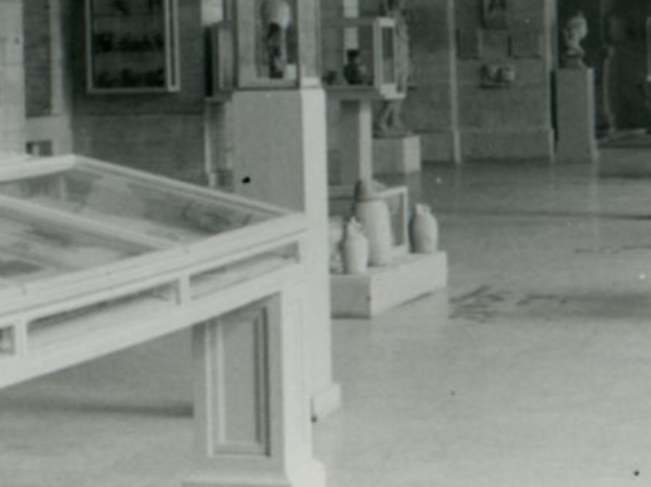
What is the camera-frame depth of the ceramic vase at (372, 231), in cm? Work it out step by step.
Opposite edges: (365, 195), (385, 266)
Actual size across the view ≈ 41.2 cm
Size in the image = sqrt((385 - 365)^2 + (266 - 195)^2) = 74 px
Focal length ≈ 2020 px
Depth = focal length * actual size / size in the image = 2020 * 41.2 / 74 = 1124.6 cm
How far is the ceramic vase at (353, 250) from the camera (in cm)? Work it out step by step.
Opposite edges: (353, 219), (355, 276)
Actual size across the view ≈ 30.9 cm
Size in the image = sqrt((355 - 353)^2 + (276 - 219)^2) = 57 px
Depth = focal length * actual size / size in the image = 2020 * 30.9 / 57 = 1095.1 cm
